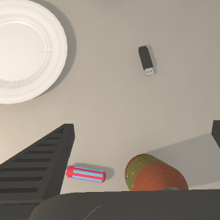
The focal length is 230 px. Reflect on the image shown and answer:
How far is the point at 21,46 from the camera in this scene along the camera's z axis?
373 millimetres

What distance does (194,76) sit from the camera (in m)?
0.385

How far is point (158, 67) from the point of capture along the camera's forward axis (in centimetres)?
38.4

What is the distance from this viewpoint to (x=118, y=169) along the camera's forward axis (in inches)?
14.58

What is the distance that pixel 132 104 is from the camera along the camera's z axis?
1.239ft

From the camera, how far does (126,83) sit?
380 mm

